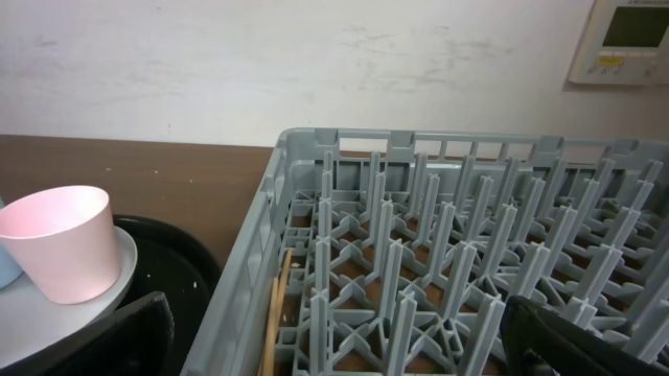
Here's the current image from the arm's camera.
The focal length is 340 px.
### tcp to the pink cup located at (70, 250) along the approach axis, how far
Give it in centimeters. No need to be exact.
14 cm

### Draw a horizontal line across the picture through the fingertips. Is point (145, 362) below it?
Yes

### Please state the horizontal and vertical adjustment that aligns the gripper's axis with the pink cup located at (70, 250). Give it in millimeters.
Left 205 mm, down 83 mm

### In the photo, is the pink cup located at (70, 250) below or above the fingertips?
Above

